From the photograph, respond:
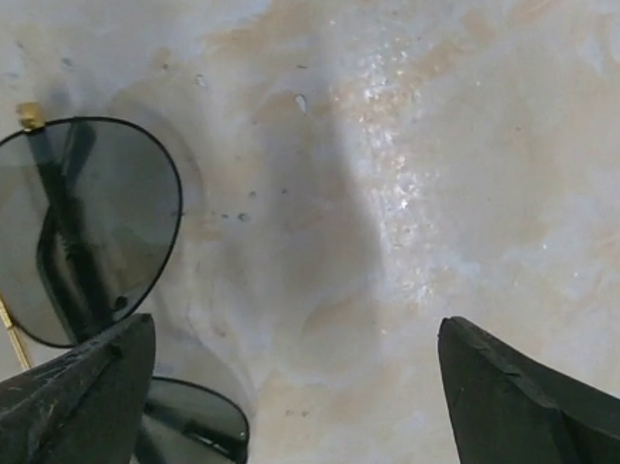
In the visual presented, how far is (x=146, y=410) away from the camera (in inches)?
7.47

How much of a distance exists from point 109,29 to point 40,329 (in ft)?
0.316

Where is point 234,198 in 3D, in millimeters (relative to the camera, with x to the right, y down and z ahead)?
(-24, -10, 176)

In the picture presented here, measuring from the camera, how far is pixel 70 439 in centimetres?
9.6

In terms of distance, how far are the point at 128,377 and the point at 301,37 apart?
0.106 meters

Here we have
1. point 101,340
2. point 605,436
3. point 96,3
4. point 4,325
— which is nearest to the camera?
point 605,436

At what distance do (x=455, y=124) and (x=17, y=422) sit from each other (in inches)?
5.72

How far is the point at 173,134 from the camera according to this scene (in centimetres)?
16.9

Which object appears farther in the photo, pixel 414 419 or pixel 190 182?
pixel 414 419

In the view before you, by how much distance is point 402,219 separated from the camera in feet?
0.602

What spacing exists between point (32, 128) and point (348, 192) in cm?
9.7

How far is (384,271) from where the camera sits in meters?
0.188

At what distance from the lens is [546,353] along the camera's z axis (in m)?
0.203

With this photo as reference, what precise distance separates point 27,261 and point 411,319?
5.00 inches

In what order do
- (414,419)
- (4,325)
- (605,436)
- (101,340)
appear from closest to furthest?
1. (605,436)
2. (101,340)
3. (4,325)
4. (414,419)

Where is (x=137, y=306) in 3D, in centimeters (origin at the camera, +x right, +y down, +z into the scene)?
(-5.6, 2.4, 18.1)

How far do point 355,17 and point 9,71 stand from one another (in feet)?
0.330

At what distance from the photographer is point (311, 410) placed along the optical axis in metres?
0.199

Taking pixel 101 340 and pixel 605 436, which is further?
pixel 101 340

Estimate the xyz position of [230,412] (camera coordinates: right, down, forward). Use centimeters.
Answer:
(-2.8, 6.4, 19.6)

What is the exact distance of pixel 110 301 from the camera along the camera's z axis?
0.587 feet

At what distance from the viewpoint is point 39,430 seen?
0.084m

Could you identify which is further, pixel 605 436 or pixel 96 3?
pixel 96 3
